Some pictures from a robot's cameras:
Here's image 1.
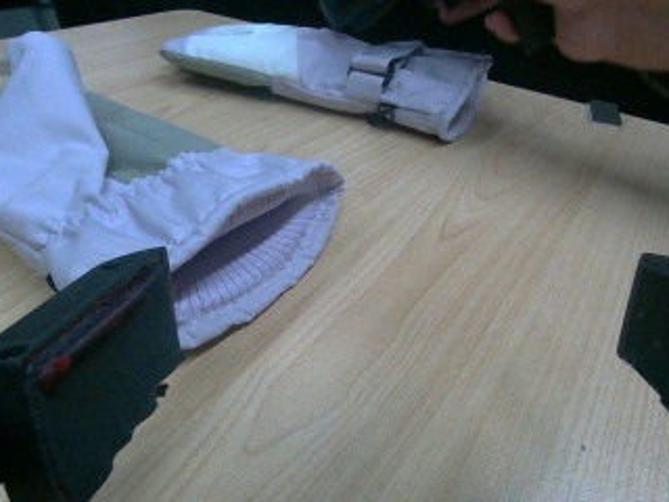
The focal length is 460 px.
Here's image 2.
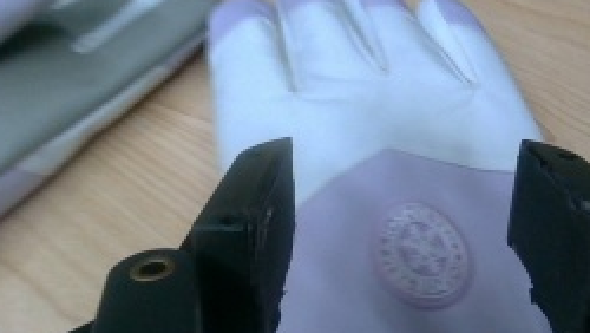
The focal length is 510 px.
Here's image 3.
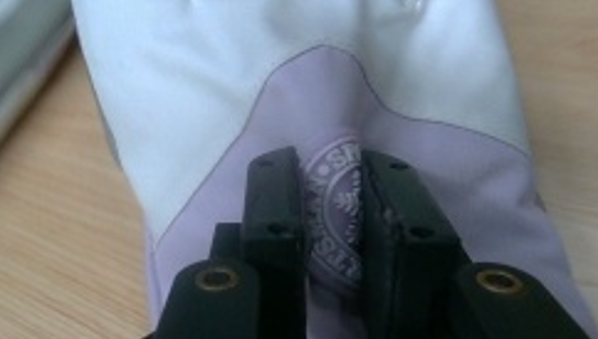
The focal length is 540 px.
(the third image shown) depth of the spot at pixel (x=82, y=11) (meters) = 0.175
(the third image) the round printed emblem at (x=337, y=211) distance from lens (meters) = 0.102
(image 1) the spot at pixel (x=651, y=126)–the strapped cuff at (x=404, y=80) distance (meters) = 0.194
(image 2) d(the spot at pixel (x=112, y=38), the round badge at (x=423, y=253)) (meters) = 0.154
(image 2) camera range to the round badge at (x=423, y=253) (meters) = 0.136
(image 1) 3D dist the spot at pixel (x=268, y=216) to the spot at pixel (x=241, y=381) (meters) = 0.072
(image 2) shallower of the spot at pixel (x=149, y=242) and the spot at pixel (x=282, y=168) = spot at pixel (x=282, y=168)
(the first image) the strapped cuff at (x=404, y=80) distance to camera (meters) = 0.295
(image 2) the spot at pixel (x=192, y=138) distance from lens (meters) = 0.211
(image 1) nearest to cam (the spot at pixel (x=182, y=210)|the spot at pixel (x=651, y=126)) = spot at pixel (x=182, y=210)
